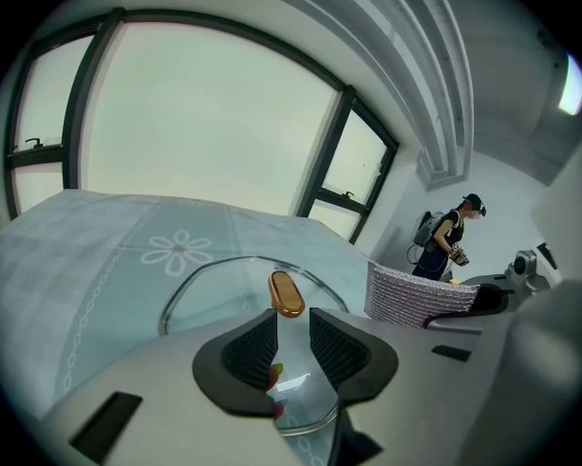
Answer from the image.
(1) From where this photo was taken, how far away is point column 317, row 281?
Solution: 32.9 centimetres.
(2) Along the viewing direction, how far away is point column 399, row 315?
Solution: 12.0 centimetres.
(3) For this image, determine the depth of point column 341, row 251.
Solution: 55.6 centimetres.
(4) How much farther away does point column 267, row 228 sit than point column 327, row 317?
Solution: 43.9 centimetres.
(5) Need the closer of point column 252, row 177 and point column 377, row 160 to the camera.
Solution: Point column 252, row 177.
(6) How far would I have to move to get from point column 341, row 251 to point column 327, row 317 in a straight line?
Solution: 50.7 centimetres.
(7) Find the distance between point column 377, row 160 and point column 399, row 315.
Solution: 169.5 centimetres.
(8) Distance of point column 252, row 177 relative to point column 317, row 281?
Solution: 84.3 centimetres.
